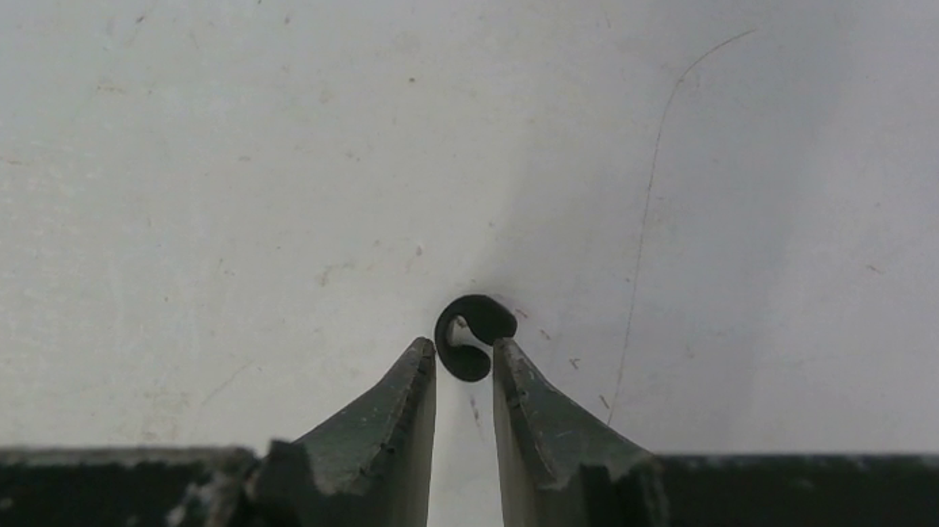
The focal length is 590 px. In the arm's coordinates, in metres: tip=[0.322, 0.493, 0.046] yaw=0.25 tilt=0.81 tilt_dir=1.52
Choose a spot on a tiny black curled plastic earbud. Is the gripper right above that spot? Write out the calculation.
Tiny black curled plastic earbud: pixel (477, 333)
Going straight down, the gripper lands at: (430, 325)
Gap right in the picture ≈ 0.015 m
Gap up in the picture ≈ -0.004 m
Picture right, in the arm's axes = (cos(yaw), sin(yaw)) = (cos(0.25), sin(0.25)) = (0.969, 0.247)
Picture up, in the arm's axes = (-sin(yaw), cos(yaw)) = (-0.247, 0.969)
Move = gap right · picture right + gap up · picture up = 0.015 · (0.969, 0.247) + (-0.004) · (-0.247, 0.969) = (0.016, 0.000) m
Goal = tip + move = (0.322, 0.493) + (0.016, 0.000) = (0.338, 0.493) m
Length of the move = √(0.016² + 0.000²) = 0.016 m
Lined up (within 0.02 m)? 0.016 < 0.02, so yes
